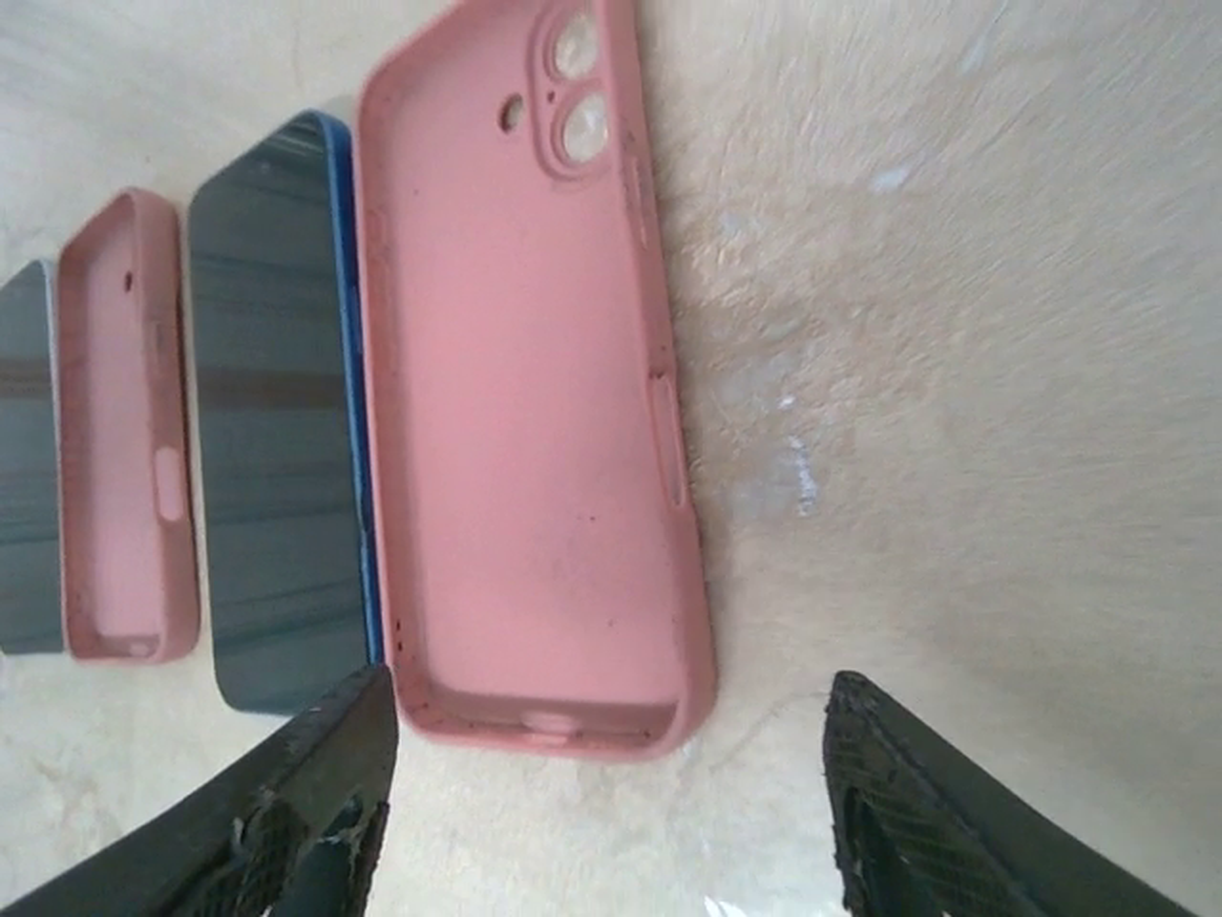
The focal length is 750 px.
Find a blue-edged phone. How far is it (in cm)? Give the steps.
Position in the image: (31, 583)
Edges: (31, 264), (31, 652)
Span in the image = 652 - 264 = 388 px
Actual span ≈ 14.7 cm
Depth = focal length * actual span / span in the image = 750 * 14.7 / 388 = 28.4 cm
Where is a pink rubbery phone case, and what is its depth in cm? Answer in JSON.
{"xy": [545, 610], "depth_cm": 14.7}
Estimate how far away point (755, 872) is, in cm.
12.1
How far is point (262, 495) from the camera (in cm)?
19.5
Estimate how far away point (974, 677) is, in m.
0.104
